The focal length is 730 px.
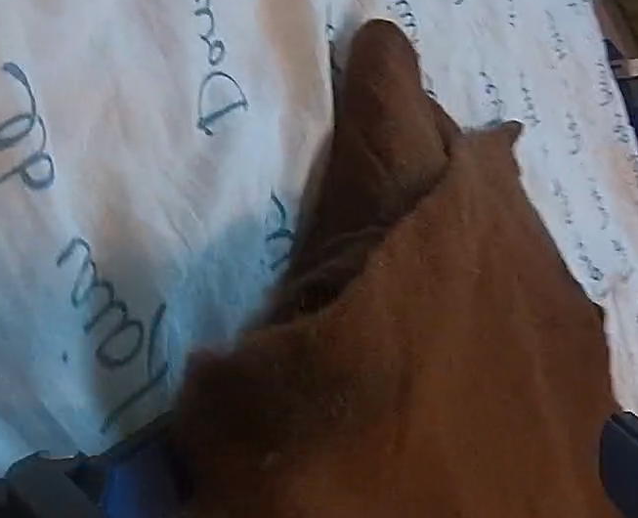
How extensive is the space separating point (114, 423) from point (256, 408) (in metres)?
0.029

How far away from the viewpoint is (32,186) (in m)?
0.132

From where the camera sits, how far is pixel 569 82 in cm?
46.6

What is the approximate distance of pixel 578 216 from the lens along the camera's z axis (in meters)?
0.445

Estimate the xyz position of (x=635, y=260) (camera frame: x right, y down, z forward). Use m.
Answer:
(0.238, 0.002, 0.514)

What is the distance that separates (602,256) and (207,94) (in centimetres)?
36.6

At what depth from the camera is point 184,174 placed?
0.535 ft

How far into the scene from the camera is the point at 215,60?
0.585 feet

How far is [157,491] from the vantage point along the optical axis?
132 millimetres

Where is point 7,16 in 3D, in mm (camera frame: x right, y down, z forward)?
(-63, -47, 129)

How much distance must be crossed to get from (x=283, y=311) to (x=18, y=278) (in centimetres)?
7.7

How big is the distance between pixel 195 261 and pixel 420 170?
0.291 feet

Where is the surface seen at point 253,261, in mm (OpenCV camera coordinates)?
(-16, 1, 182)

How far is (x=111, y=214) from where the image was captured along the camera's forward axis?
146 millimetres

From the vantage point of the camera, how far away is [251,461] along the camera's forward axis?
14.3 centimetres

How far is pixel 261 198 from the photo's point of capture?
0.187 m

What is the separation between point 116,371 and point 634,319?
0.446 meters
